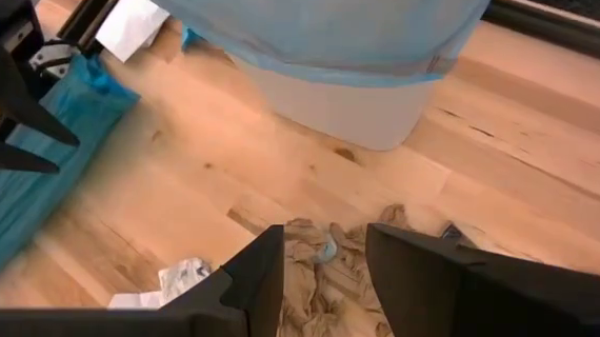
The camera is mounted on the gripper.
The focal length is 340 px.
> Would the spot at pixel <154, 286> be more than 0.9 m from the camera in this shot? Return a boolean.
false
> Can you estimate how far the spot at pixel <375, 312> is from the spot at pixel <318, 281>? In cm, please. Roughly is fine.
7 cm
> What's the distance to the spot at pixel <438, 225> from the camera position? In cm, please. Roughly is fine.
36 cm
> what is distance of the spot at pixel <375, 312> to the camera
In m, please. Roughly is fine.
0.35 m
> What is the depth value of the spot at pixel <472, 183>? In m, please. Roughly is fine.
0.37 m
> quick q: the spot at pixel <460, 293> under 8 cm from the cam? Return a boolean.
true
